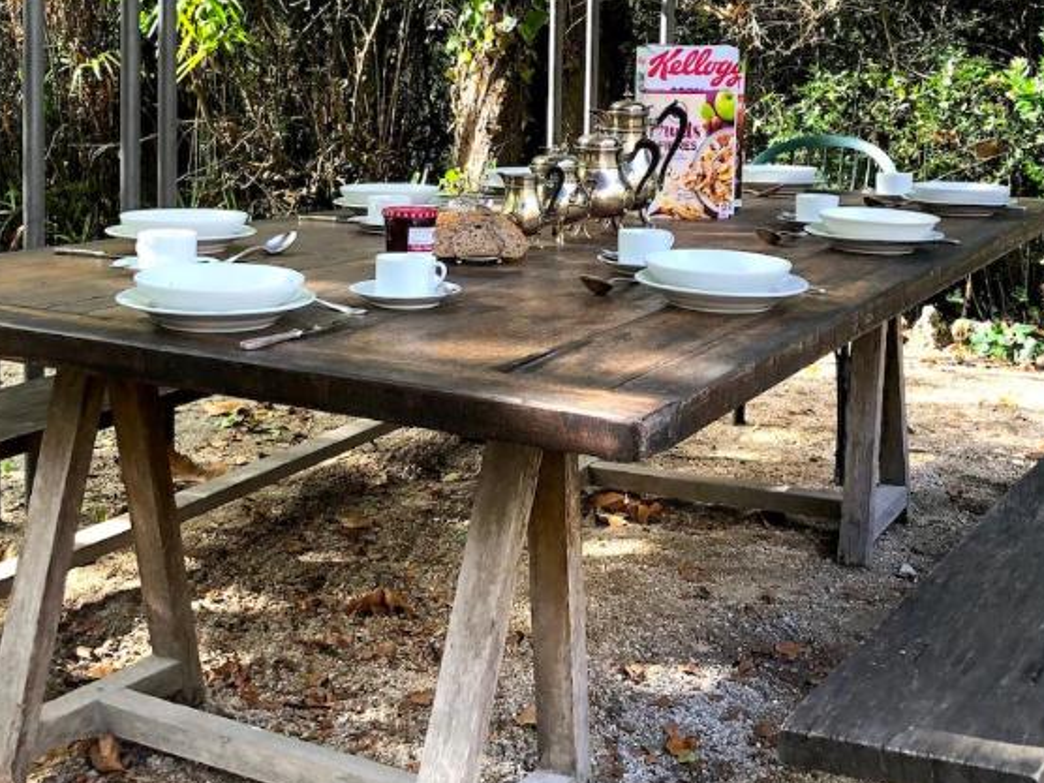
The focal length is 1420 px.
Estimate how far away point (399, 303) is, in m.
2.02
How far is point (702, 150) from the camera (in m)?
2.76
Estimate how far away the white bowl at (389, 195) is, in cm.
302.7
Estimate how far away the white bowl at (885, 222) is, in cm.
258.0
